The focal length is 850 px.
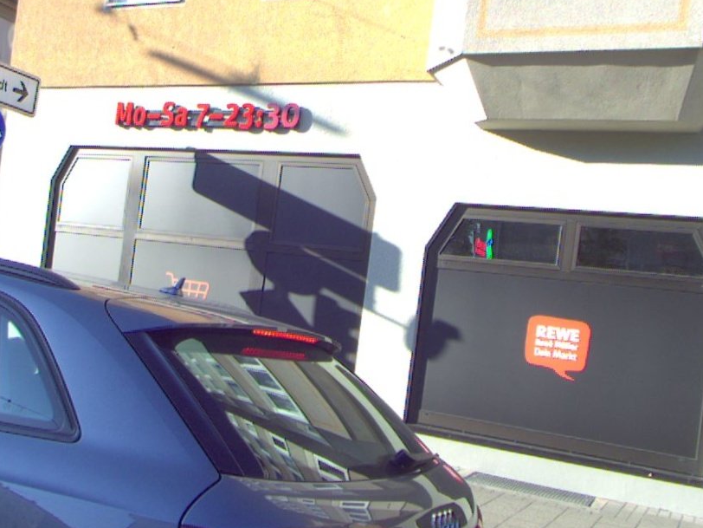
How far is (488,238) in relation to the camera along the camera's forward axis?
543 inches

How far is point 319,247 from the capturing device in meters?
10.3

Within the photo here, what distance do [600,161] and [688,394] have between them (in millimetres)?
2373

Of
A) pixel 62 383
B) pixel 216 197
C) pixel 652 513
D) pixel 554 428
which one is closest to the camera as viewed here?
pixel 62 383

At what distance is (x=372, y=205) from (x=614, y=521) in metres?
4.16

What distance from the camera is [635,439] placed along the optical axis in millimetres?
8824

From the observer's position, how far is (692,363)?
8699mm

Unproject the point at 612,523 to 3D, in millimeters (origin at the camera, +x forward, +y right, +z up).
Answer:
(7648, 2227, -2167)

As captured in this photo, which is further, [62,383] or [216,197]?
[216,197]

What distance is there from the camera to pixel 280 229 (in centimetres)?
1048

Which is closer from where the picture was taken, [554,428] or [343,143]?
[554,428]

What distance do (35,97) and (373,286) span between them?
5.00m

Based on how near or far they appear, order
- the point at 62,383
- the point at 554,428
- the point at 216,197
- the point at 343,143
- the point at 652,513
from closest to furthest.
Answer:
the point at 62,383 → the point at 652,513 → the point at 554,428 → the point at 343,143 → the point at 216,197

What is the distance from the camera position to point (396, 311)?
9753mm

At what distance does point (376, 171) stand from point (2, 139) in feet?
15.3

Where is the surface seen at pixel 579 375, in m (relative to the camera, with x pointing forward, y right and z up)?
(9.07, 2.29, -1.11)

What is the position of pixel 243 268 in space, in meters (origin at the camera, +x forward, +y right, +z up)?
(10.59, -1.36, -0.06)

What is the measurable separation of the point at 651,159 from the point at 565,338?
6.15 feet

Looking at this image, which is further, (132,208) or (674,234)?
(132,208)

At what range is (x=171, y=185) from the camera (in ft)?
36.5

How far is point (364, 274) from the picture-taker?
32.8 ft

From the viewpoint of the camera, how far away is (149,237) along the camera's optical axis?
1120 centimetres

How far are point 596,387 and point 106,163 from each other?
6.90 m
